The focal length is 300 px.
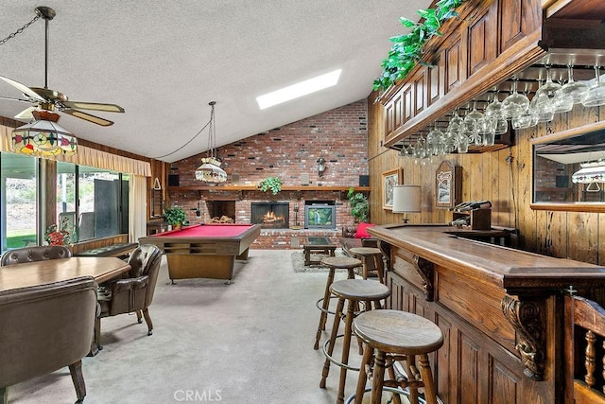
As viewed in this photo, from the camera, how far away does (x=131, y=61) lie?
299 cm

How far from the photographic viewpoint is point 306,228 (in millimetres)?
7723

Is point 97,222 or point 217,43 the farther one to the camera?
point 97,222

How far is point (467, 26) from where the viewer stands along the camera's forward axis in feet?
4.70

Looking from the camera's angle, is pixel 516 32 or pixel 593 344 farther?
pixel 516 32

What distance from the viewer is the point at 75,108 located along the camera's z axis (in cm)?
232

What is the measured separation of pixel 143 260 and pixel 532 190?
3179 millimetres

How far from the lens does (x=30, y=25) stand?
7.20ft

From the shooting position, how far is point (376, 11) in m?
3.57

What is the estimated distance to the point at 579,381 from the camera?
0.93 metres

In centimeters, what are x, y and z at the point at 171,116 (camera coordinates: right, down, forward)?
(-209, -136, 479)

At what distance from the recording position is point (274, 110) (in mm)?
6207

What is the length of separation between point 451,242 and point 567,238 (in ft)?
2.13

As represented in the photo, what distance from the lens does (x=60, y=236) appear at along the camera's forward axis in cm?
346

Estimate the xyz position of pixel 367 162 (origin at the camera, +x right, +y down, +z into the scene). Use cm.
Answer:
(168, -103, 777)

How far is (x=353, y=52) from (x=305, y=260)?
3.58m

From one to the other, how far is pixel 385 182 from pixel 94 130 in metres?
5.27

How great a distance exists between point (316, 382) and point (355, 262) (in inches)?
38.8

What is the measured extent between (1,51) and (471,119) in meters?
3.52

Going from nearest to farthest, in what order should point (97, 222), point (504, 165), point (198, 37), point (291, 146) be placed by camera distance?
point (504, 165) → point (198, 37) → point (97, 222) → point (291, 146)

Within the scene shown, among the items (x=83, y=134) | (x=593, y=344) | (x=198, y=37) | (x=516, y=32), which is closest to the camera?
(x=593, y=344)

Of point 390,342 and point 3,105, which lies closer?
point 390,342

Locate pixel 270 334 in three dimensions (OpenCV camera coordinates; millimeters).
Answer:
(-291, 1216, 2752)
